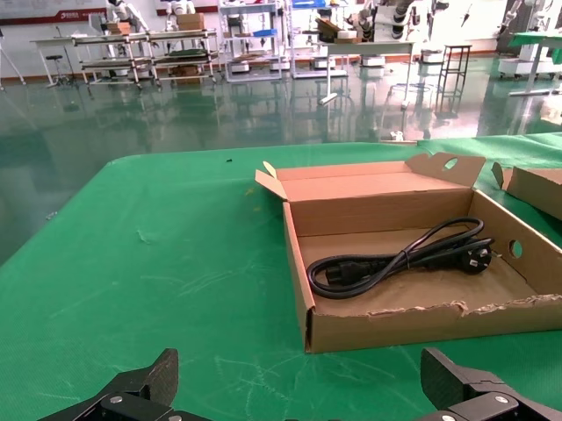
Query: Tell me how far into the scene the point at [194, 320] sits, measured from the camera. I need it in feet. Leave out the unit.
Result: 1.1
Query: Depth reading at the point at [85, 159]? I need it in feet. Leave out the unit.
Result: 9.0
Query: distance from the point at [342, 403] to the point at [188, 16]? I need it in feet. Leave out the unit.
Result: 16.2
Query: Based on this photo, what's the distance between the point at [28, 158] and the point at [52, 146]? I need it in feet. Leave out the unit.
Result: 0.8
